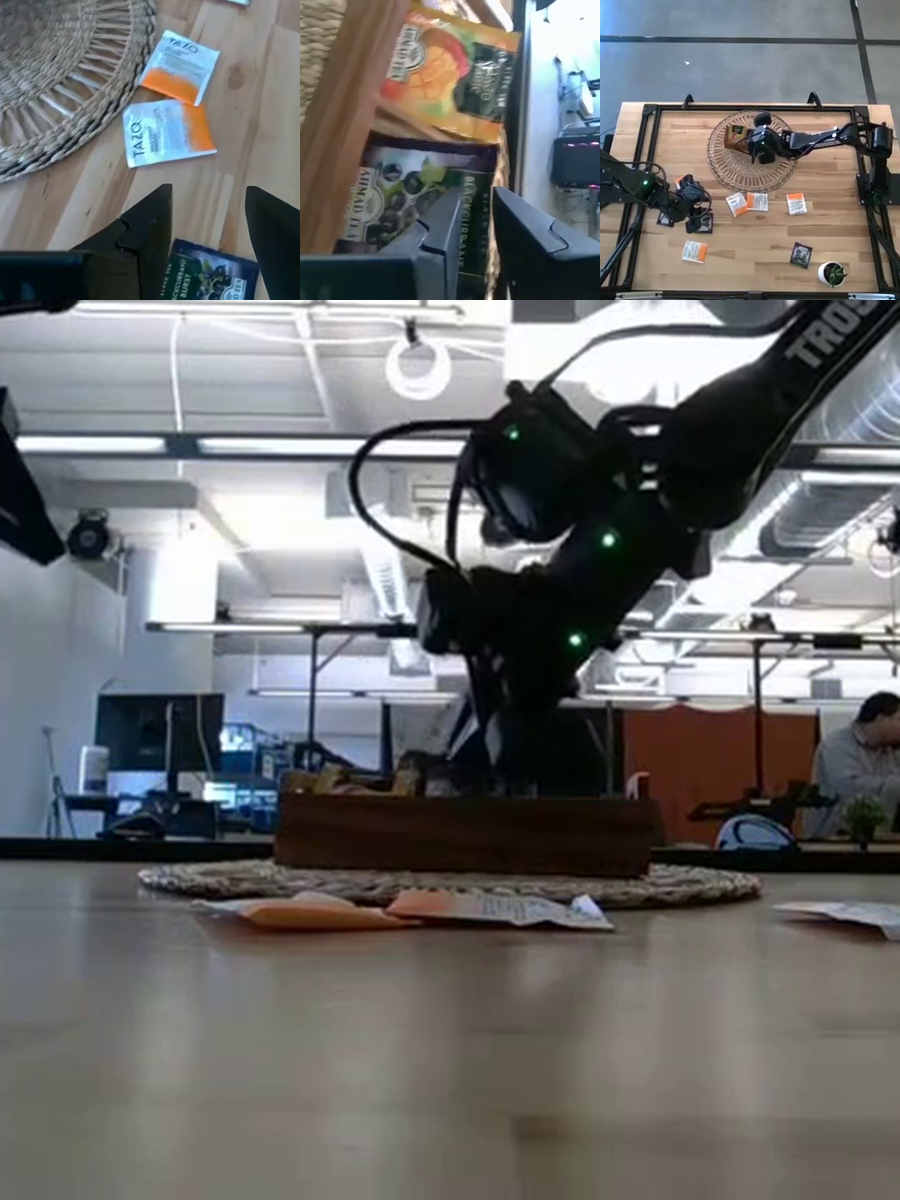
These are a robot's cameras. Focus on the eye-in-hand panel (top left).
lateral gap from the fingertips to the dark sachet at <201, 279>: 0.1 cm left
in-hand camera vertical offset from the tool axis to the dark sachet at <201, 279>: 11.2 cm down
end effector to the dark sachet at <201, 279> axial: 7.0 cm
